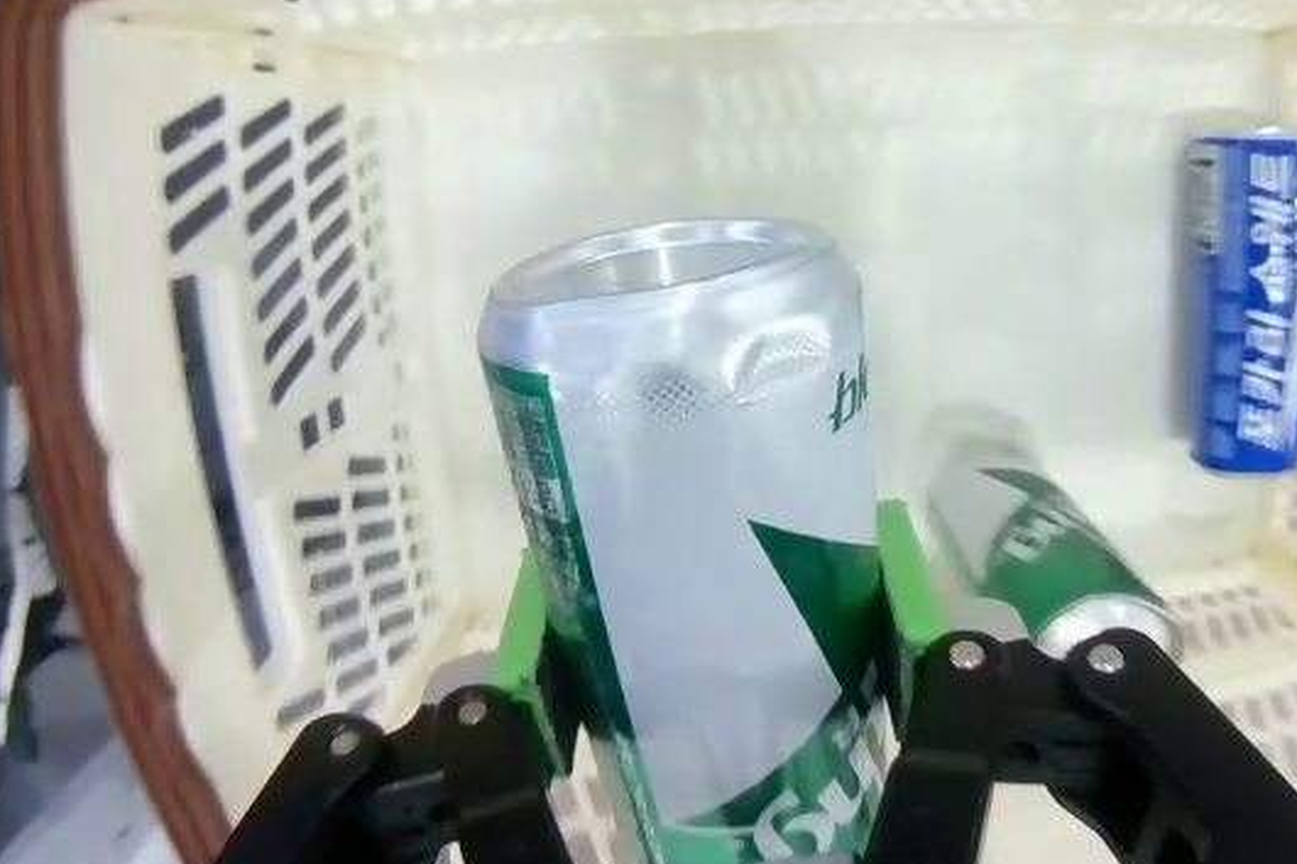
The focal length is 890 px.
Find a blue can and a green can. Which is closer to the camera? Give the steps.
Blue can: pixel (1251, 302), depth ≈ 28.1 cm
Green can: pixel (696, 542), depth ≈ 11.0 cm
Comparison: 11.0 < 28.1
Closer to the camera: green can
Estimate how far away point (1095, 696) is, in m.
0.09
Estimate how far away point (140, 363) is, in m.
0.17
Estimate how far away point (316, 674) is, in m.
0.23
